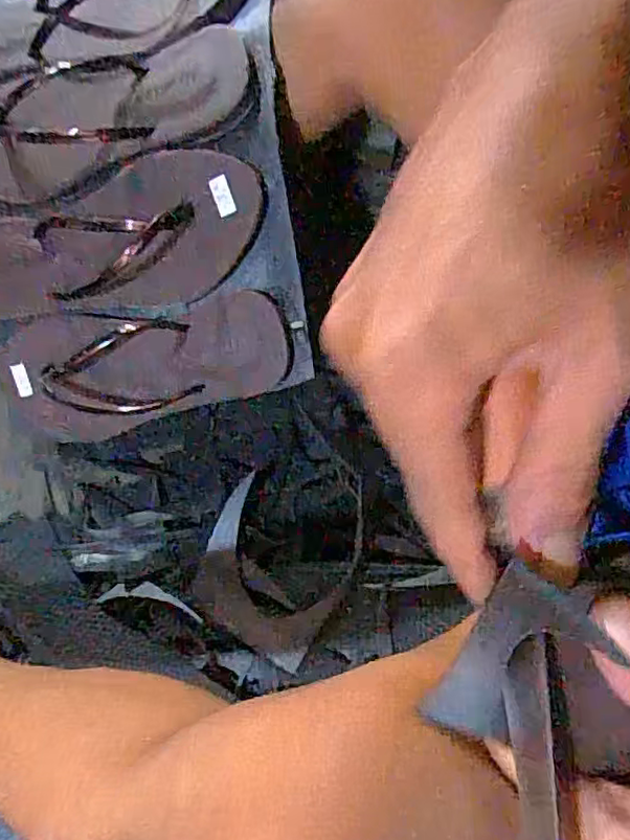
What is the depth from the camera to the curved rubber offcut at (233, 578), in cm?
48.1
